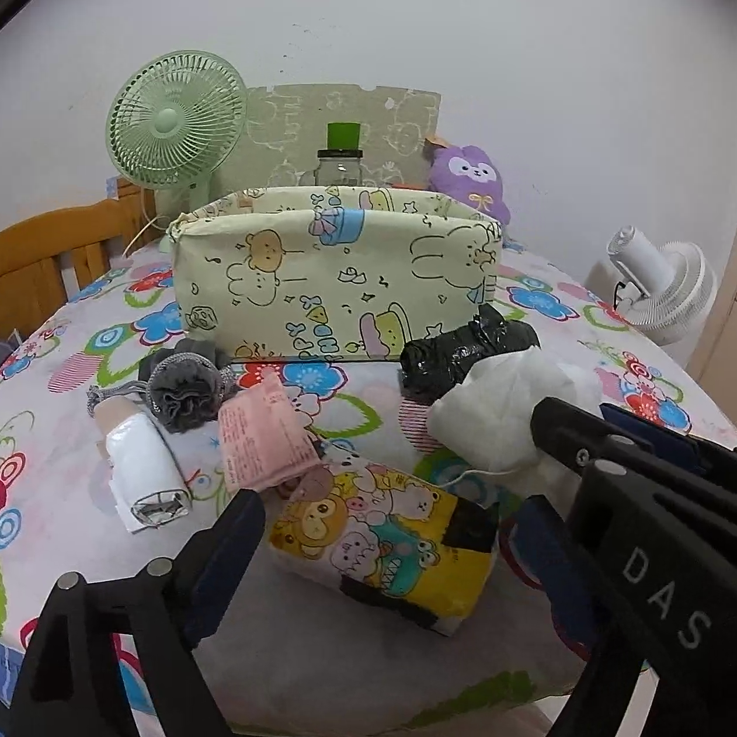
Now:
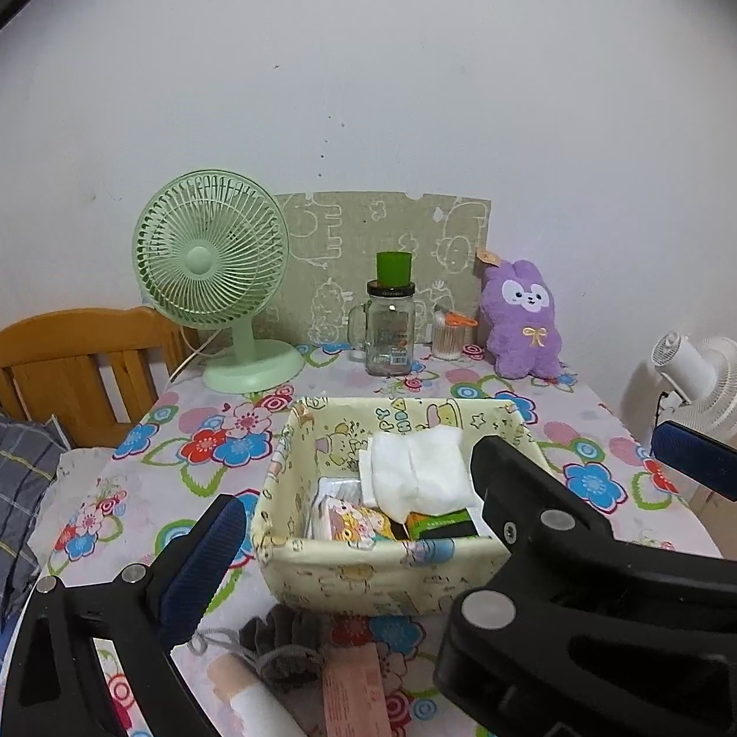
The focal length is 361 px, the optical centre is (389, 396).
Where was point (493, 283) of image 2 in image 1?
[440, 160]
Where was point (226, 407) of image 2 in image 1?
hidden
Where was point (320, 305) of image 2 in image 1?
[275, 185]
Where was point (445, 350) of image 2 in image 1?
hidden
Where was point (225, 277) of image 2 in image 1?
[188, 133]
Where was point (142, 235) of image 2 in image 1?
[116, 109]
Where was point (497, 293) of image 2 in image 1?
[444, 167]
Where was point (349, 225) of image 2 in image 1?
[306, 112]
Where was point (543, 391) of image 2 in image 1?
hidden
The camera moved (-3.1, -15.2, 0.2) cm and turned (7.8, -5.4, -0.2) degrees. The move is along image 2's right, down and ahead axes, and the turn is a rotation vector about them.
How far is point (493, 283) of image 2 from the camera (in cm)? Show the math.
Match in image 1: (440, 160)
Lens distortion: too large to triangulate
Depth ≈ 57.7 cm
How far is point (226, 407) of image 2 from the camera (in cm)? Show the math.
Match in image 1: hidden, so can't triangulate
Depth ≈ 46.9 cm
